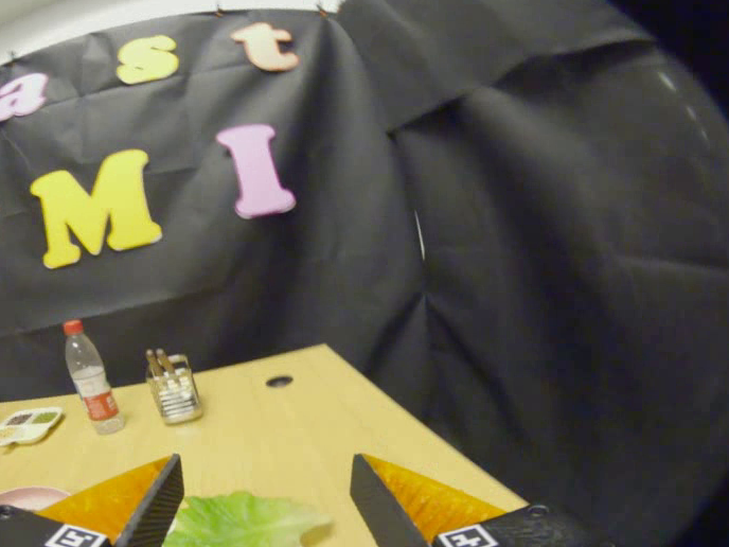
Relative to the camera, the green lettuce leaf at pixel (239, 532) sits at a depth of 19.7cm.
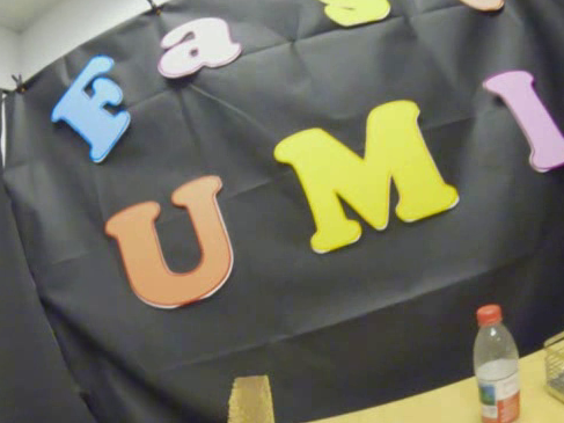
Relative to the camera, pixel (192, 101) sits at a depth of 92.0cm.
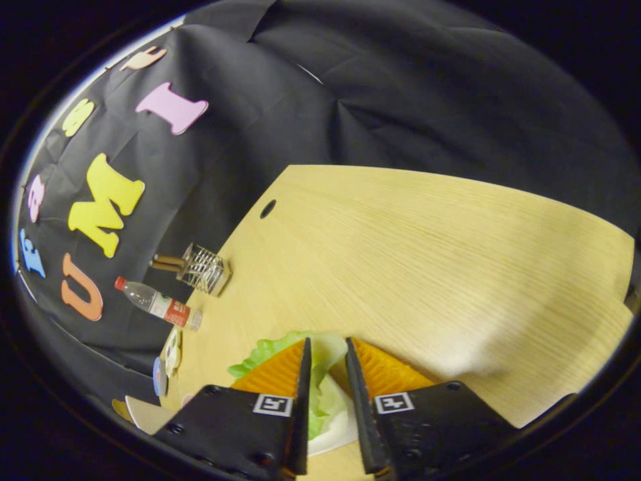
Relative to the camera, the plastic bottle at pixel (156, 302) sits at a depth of 35.2cm.
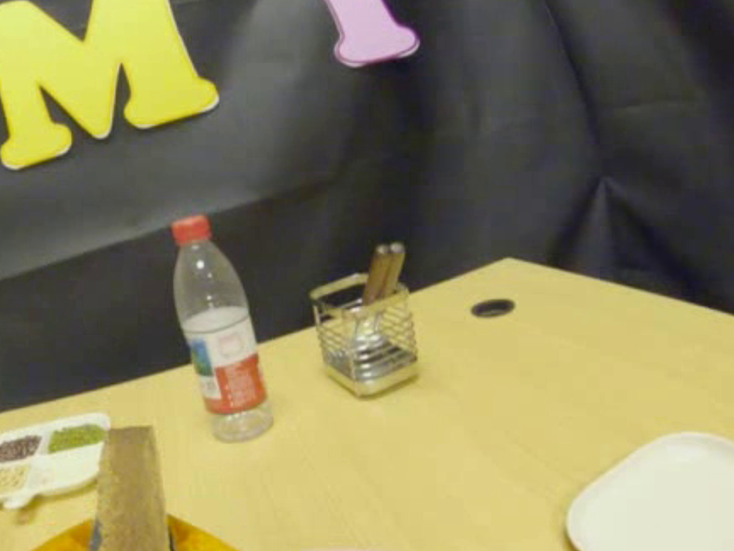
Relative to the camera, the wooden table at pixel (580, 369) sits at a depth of 49.0cm.
